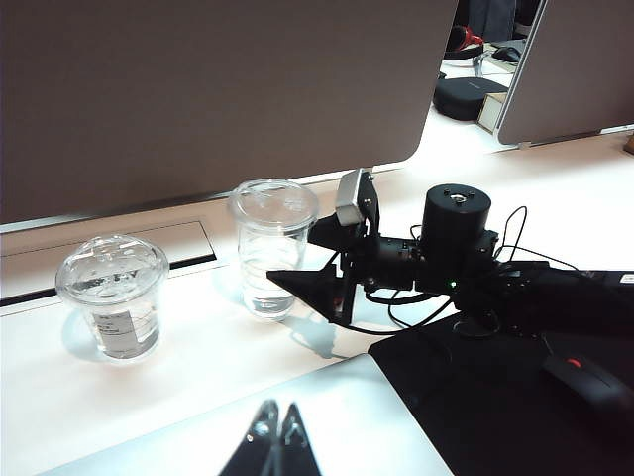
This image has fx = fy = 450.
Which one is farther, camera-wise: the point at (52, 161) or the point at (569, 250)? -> point at (569, 250)
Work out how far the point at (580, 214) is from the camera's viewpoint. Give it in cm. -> 79.9
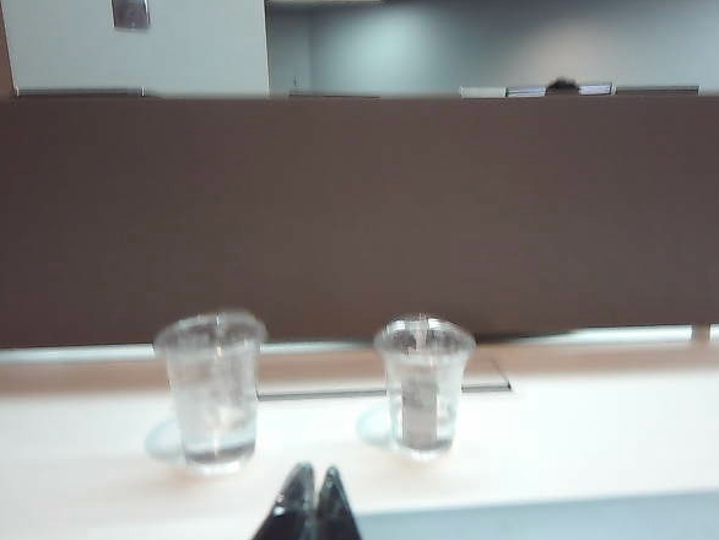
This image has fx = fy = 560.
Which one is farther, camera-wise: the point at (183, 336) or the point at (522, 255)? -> point at (522, 255)
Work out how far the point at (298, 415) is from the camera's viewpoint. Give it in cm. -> 60.1
